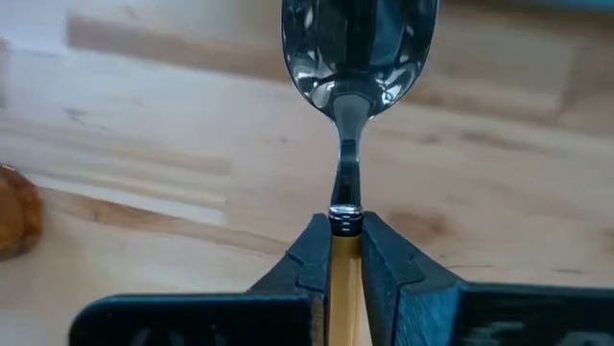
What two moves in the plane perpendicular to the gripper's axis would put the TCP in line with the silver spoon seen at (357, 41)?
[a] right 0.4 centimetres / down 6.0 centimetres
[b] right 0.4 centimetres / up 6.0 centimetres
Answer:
b
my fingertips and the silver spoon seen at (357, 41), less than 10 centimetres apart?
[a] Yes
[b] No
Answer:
a
